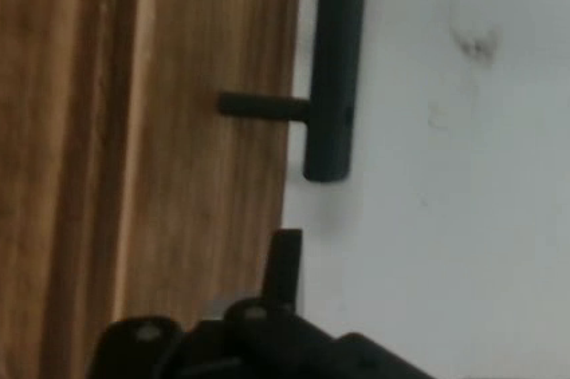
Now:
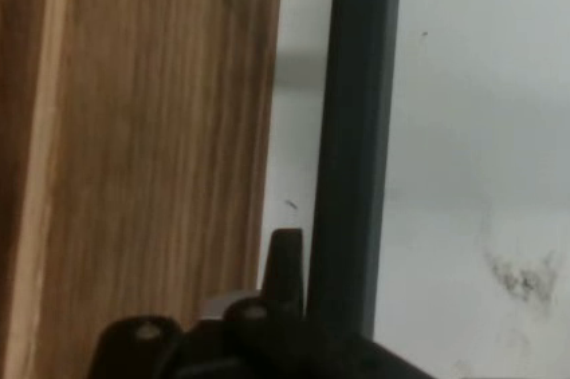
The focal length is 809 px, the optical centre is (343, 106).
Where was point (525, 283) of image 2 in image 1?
[477, 47]
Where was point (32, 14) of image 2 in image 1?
out of view
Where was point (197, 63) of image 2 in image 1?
out of view
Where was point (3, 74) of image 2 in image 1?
out of view
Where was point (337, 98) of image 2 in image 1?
out of view
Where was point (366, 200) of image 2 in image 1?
out of view
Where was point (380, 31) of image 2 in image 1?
out of view
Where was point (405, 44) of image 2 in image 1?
out of view
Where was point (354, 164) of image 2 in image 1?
out of view
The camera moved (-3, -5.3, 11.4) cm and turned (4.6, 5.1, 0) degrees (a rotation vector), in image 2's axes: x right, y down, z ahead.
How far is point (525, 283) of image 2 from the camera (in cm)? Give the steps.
In image 1: (477, 47)
Lens distortion: small
Without the rotation = (477, 47) rotated by (-4.6, -5.1, 0) degrees = (404, 112)
Shift in y = 112 − 283 = -171 px
Pixels from centre = 112 − 106 = 6 px
Depth = (focal length × move down − pixels from centre × move ahead) ÷ shift = (809 × (-5.3) − 6 × 11.4) ÷ (-171) = (-4287.7 − 68.4) ÷ (-171) = -4356.1 ÷ (-171) = 25.5 cm
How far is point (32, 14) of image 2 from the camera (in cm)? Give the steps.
In image 1: out of view, so can't triangulate
Depth by eye ≈ 16.8 cm
